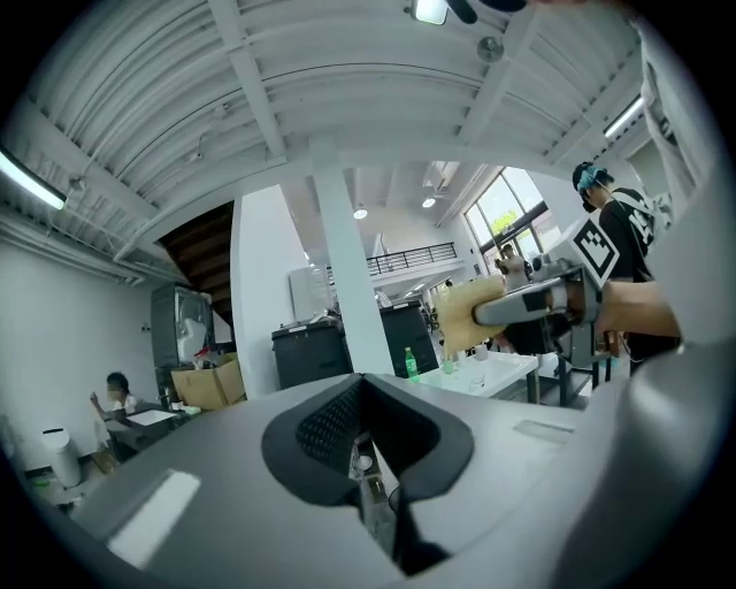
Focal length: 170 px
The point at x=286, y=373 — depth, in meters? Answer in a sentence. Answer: The point at x=286, y=373 lies at roughly 1.187 m from the camera.
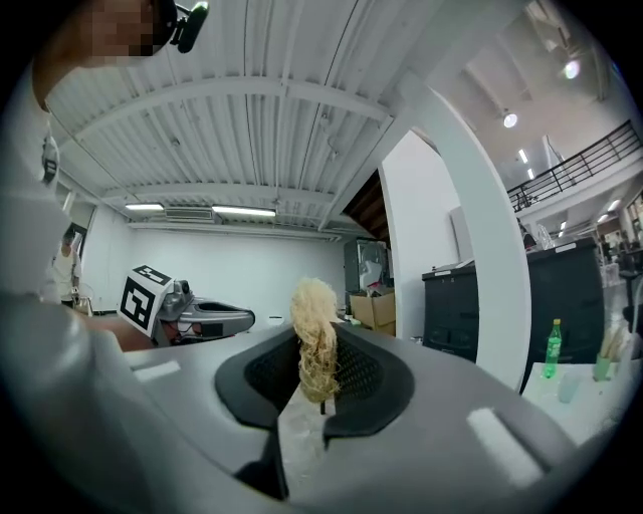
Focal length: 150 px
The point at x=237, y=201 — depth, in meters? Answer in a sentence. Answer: The point at x=237, y=201 lies at roughly 2.880 m from the camera.
